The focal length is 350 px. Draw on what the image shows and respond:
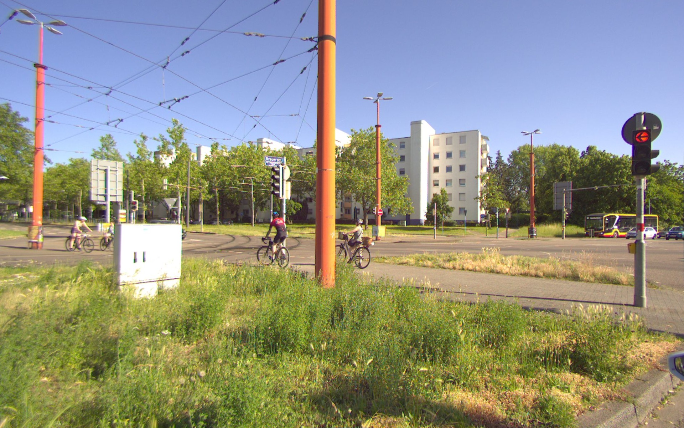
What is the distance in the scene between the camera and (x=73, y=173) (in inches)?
2445

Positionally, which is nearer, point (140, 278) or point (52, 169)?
point (140, 278)

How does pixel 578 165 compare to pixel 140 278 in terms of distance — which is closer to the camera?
pixel 140 278

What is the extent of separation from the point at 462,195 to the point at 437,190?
5.21 m

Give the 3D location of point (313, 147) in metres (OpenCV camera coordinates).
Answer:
(-0.68, -1.46, 7.74)

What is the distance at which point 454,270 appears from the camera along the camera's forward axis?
10.7 metres

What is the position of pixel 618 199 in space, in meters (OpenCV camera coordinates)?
(47.09, -2.74, 60.33)

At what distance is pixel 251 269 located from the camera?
7.51 metres

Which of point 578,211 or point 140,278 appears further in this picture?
point 578,211

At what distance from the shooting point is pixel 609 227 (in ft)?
157

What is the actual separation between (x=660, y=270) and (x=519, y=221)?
198 ft

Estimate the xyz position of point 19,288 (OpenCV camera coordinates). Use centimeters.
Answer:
(-649, 138, 699)

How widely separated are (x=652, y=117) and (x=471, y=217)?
66097 mm

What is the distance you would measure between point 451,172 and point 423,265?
63.3 m

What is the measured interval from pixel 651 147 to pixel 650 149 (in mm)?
100

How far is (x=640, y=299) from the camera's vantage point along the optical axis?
6.90 meters

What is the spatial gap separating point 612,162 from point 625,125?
61.3 metres

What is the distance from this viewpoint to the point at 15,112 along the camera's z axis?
55.9 m

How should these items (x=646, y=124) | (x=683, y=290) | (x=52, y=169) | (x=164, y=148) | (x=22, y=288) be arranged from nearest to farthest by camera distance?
(x=646, y=124) < (x=22, y=288) < (x=683, y=290) < (x=164, y=148) < (x=52, y=169)

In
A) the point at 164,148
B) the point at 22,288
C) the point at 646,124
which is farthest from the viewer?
the point at 164,148

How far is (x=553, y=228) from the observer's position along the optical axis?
175 feet

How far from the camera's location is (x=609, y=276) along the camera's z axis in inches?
368

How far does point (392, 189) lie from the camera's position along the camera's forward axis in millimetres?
58316
